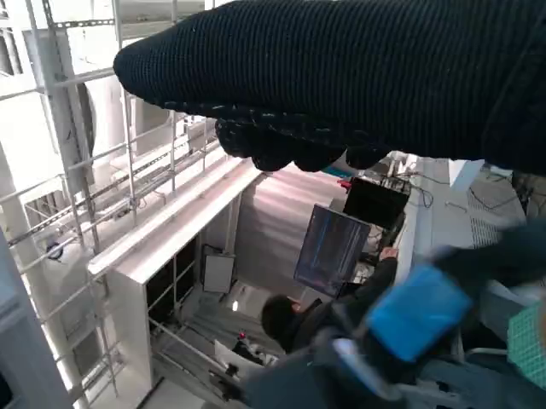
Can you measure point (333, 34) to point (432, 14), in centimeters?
1.8cm
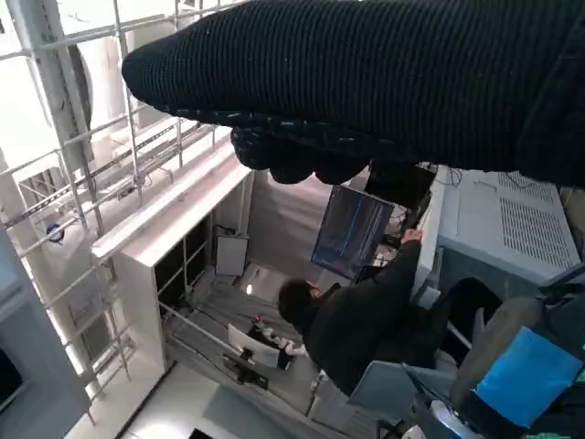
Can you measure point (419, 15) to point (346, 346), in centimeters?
120.7cm
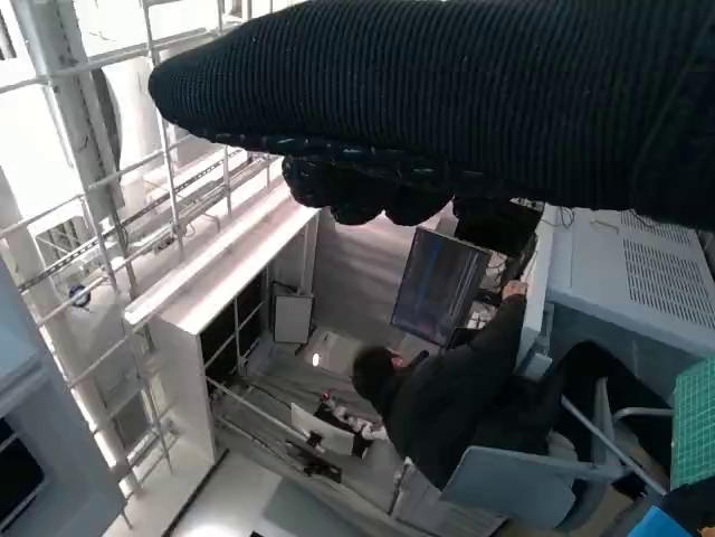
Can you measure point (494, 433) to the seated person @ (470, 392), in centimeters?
11.4cm
